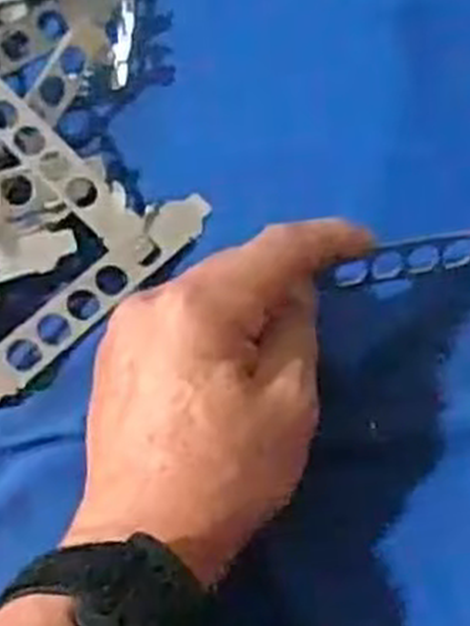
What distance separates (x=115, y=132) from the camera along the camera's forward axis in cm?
45.9

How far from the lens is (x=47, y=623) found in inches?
10.35

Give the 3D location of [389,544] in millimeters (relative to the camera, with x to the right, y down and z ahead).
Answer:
(54, 80, 350)

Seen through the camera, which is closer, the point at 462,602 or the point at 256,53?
the point at 462,602

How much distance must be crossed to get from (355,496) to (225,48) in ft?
0.745

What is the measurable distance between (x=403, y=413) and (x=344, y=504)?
4.3 centimetres

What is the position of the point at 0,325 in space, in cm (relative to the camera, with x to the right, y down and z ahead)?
(-9.1, 0.6, 40.3)

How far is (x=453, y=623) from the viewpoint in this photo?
0.335m

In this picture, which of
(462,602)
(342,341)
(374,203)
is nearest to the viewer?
(462,602)

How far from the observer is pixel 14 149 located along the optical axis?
1.409 ft

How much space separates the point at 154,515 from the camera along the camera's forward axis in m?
0.302

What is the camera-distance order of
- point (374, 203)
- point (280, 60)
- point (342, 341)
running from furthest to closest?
point (280, 60)
point (374, 203)
point (342, 341)

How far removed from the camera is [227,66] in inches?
18.81

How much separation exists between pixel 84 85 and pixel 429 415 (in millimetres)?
208

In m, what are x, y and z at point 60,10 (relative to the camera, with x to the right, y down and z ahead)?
(-0.075, -0.129, 0.463)

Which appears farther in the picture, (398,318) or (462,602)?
(398,318)

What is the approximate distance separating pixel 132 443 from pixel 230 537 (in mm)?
42

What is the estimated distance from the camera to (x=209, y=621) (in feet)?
1.045

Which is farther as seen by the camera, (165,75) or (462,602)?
(165,75)

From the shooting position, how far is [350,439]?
369 millimetres

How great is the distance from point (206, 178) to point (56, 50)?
0.085m

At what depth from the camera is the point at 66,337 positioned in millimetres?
402
